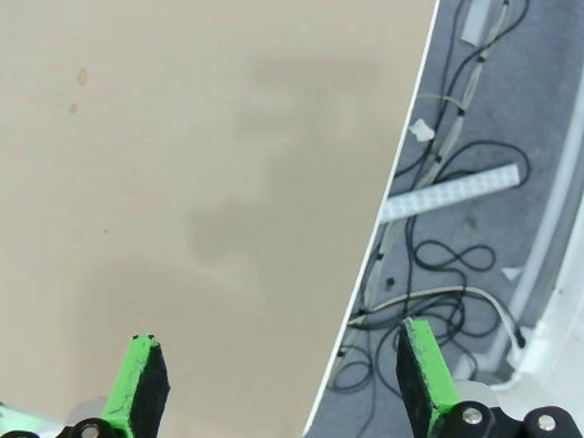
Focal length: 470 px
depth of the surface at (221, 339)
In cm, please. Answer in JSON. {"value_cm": 35.6}
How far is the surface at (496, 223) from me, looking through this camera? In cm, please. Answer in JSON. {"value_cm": 139.3}
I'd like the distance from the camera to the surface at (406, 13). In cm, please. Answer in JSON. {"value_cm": 30.4}
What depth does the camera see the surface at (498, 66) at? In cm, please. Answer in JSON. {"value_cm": 125.4}
